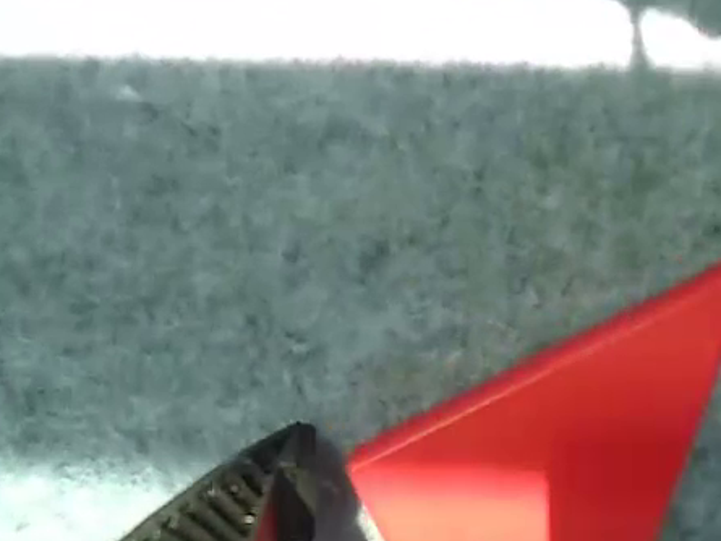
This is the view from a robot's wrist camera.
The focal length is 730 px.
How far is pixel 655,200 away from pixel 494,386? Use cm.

~3.9 centimeters

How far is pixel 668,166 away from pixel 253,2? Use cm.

~6.9 centimeters

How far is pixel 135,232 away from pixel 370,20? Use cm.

~5.1 centimeters

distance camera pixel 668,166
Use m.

0.114 meters from the camera.

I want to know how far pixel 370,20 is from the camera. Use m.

It's roughly 0.116 meters from the lens.

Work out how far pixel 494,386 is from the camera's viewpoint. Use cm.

It's 10.8 centimeters away.

